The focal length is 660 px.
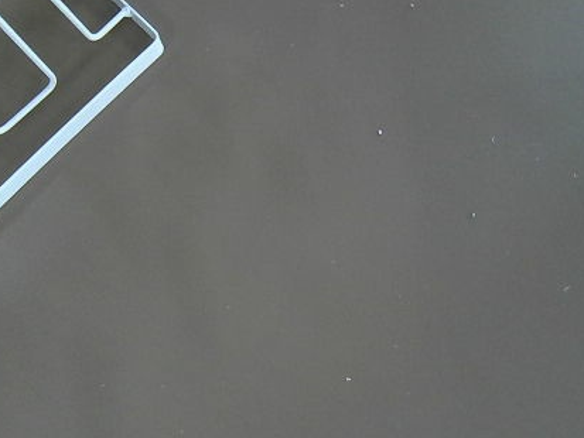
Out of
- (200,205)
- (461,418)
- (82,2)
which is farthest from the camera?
(82,2)

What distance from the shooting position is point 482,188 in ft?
1.156

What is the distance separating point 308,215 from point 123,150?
0.350 feet

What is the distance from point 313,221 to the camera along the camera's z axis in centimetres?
34.8

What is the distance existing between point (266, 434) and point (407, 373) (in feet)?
0.254

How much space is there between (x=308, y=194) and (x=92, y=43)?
0.149 meters

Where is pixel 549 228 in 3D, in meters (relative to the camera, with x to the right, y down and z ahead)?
(0.135, 0.005, 0.348)

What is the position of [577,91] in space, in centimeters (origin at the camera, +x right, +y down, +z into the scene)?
(15.5, -7.0, 36.4)

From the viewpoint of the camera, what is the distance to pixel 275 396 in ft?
1.079

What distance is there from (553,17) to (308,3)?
13.6cm

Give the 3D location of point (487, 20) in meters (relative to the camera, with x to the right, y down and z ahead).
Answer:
(0.109, -0.111, 0.373)

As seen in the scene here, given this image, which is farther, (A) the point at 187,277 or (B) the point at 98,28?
(B) the point at 98,28

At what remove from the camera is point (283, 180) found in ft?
1.157

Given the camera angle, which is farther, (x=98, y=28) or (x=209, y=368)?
(x=98, y=28)

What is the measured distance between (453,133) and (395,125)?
1.24 inches

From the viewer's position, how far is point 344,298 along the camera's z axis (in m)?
0.339

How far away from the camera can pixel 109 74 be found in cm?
36.5

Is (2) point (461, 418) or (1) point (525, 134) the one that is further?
(1) point (525, 134)

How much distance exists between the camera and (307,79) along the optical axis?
14.37 inches

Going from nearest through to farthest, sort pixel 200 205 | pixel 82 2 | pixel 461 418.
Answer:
pixel 461 418, pixel 200 205, pixel 82 2

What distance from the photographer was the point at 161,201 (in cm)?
35.0

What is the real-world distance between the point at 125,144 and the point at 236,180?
0.211ft

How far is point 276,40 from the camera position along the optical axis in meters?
0.370
